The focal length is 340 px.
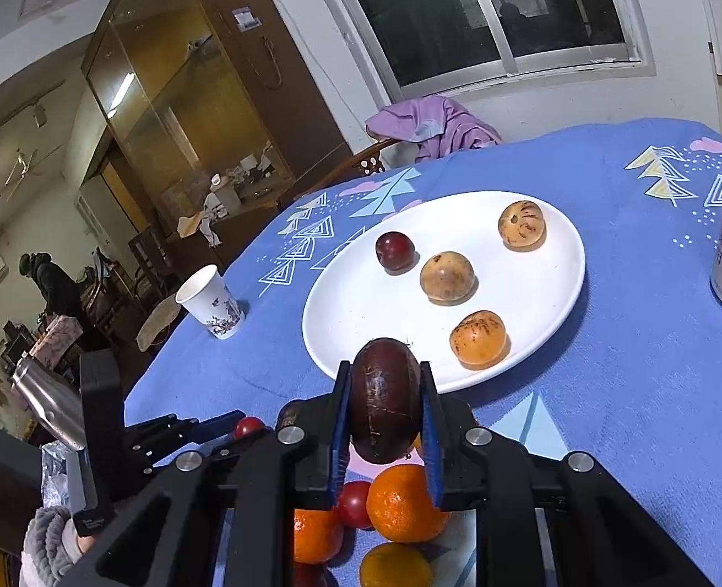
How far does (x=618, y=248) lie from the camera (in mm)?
241

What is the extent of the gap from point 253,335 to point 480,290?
28.0 centimetres

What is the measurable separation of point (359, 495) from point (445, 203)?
314mm

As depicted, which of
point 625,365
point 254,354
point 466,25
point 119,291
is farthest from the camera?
point 119,291

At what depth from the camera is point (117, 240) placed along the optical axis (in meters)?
3.519

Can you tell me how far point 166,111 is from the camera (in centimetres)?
129.3

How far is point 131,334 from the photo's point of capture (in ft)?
9.591

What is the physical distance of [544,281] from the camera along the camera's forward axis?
25.1 cm

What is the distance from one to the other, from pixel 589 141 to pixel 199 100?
1.475 m

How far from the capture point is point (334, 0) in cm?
105.7

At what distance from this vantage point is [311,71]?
1294mm

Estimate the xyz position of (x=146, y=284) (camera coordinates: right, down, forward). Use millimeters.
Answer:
(-1465, -55, 1974)

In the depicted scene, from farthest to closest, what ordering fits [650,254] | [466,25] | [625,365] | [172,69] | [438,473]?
[172,69]
[466,25]
[650,254]
[625,365]
[438,473]

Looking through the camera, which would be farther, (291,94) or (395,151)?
(395,151)

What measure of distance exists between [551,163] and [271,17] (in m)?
1.379

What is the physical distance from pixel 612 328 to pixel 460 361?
0.388 feet

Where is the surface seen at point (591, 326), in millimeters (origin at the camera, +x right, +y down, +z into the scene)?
(168, 25, 207)

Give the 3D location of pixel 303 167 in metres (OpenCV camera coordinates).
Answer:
(-0.239, -0.504, 1.293)

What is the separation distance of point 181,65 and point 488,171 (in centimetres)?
140.6

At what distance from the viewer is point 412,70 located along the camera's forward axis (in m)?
1.277

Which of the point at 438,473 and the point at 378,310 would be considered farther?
the point at 378,310

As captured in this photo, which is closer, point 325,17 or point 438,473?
point 438,473

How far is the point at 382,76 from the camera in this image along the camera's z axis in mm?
1318
